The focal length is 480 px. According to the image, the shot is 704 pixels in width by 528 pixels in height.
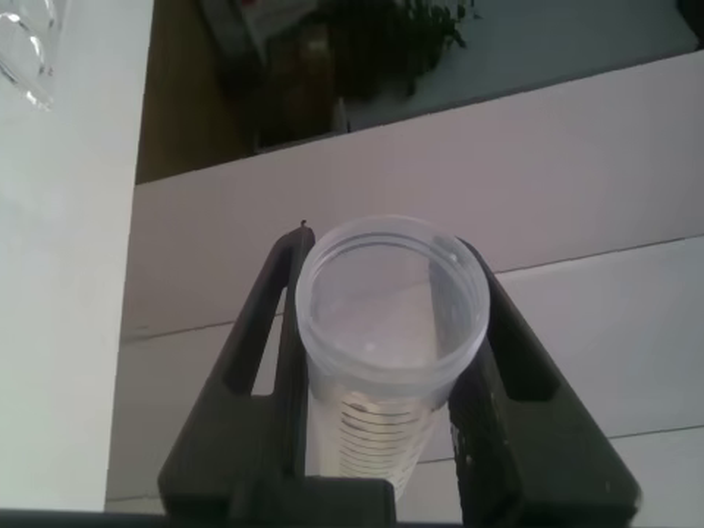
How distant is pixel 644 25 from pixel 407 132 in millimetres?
3423

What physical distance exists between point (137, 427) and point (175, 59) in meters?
2.165

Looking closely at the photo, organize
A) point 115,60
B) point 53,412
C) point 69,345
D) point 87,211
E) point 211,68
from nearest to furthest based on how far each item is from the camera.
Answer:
point 53,412, point 69,345, point 87,211, point 115,60, point 211,68

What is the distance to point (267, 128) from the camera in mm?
3667

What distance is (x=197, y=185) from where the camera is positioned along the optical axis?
1184mm

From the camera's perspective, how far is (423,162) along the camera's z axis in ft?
3.755

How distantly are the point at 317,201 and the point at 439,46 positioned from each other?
3.227m

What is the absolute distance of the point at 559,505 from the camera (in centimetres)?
6.3

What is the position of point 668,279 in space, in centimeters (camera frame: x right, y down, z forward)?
(71.5, 3.5, 110.1)

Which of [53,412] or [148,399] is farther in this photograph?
[148,399]

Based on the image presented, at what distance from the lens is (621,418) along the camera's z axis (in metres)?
0.984

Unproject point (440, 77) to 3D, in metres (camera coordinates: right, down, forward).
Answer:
(0.692, -1.469, 3.782)

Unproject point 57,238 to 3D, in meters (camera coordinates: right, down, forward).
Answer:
(-0.202, -0.018, 0.318)

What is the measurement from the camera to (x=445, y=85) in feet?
12.282

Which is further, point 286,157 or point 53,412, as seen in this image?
point 286,157

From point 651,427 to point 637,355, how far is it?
14.9cm

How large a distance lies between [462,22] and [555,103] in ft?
10.679

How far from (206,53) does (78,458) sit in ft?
10.845

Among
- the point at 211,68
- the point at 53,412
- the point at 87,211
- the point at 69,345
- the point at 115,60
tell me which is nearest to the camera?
the point at 53,412

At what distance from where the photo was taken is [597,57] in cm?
351.4

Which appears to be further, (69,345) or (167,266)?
(167,266)

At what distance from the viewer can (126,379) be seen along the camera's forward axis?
4.001 ft

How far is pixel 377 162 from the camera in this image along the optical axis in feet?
3.775
